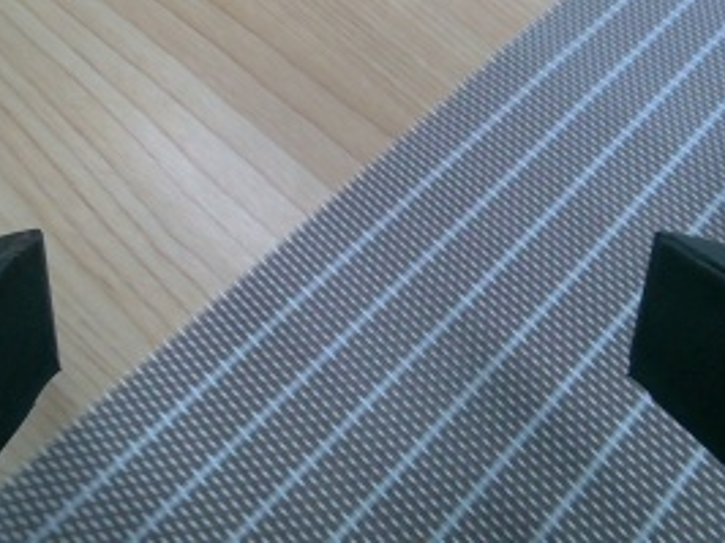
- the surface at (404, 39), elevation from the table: 0 mm.
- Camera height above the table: 125 mm.
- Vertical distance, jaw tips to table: 22 mm.
